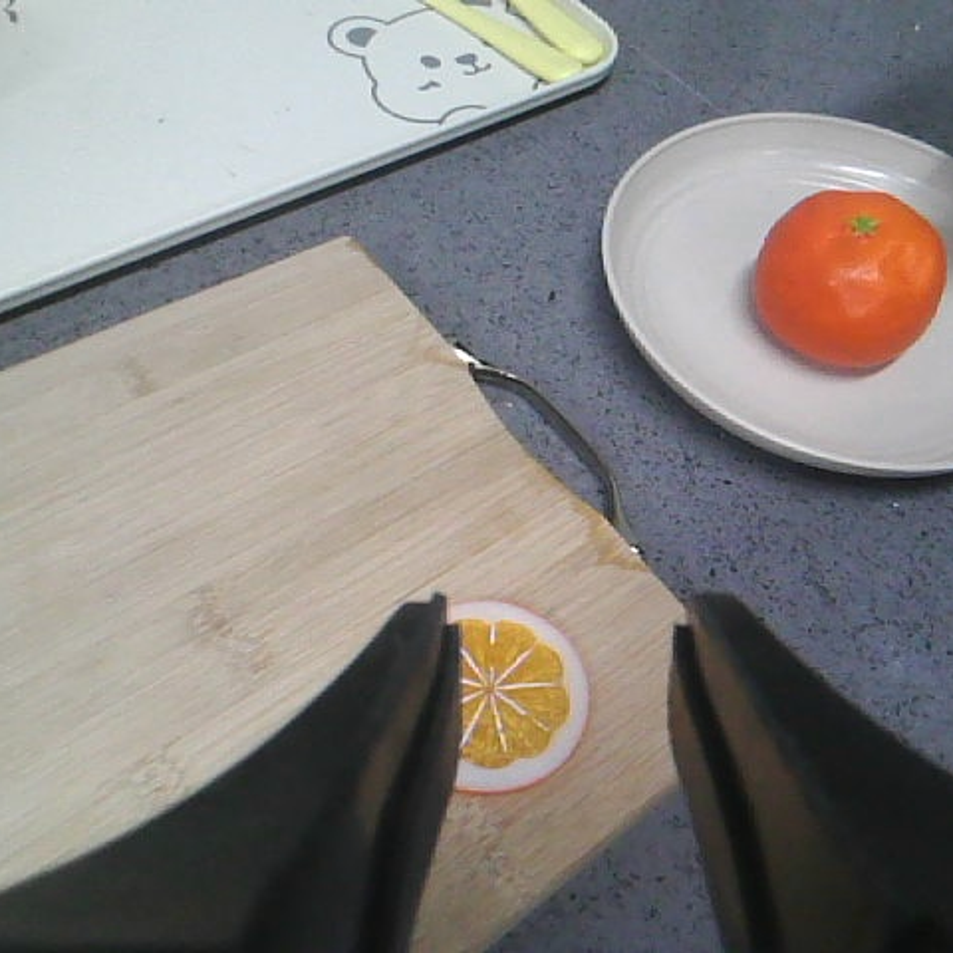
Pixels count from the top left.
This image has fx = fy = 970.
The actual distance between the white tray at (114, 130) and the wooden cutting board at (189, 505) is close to 0.21m.
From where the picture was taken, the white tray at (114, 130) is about 0.43m away.
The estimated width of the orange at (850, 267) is 0.07m.
